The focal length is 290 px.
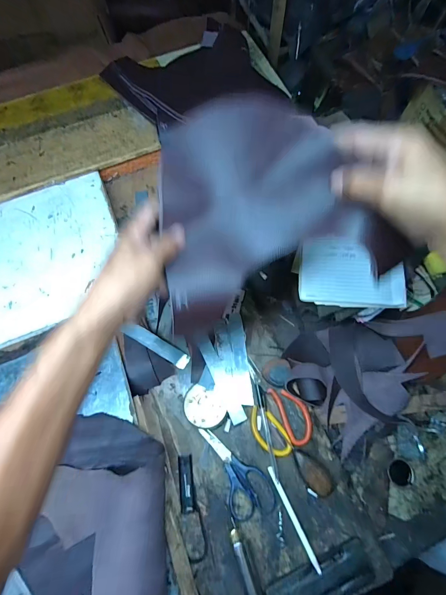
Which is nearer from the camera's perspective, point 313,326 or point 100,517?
point 100,517

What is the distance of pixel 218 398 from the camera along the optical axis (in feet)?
1.63

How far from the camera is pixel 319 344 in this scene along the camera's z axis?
0.54 metres

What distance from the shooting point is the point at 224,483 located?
46.8 cm

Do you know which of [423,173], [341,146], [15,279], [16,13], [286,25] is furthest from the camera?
[16,13]

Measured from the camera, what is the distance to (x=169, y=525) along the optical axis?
430 millimetres

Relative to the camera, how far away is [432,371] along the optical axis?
1.717 ft

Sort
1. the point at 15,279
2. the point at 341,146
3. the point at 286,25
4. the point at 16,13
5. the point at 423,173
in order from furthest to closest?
the point at 16,13
the point at 286,25
the point at 15,279
the point at 341,146
the point at 423,173

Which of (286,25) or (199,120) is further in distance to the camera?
(286,25)

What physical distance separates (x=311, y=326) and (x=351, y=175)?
0.33m

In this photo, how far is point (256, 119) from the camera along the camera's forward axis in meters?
0.30

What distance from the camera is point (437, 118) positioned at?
568 millimetres

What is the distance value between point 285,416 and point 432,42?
73.3cm

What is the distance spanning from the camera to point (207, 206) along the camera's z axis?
12.61 inches

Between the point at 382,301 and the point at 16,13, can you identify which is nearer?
the point at 382,301

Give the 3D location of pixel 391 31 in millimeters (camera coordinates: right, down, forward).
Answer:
(468, -737, 803)

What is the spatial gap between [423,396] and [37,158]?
92.3 cm

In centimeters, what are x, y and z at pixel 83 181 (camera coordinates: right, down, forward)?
(-30.8, -25.7, 64.1)

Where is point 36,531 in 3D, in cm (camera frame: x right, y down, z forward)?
(-27.8, 34.9, 43.1)

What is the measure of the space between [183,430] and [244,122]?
18.42 inches

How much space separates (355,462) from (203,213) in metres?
0.47

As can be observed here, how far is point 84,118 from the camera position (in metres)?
0.68
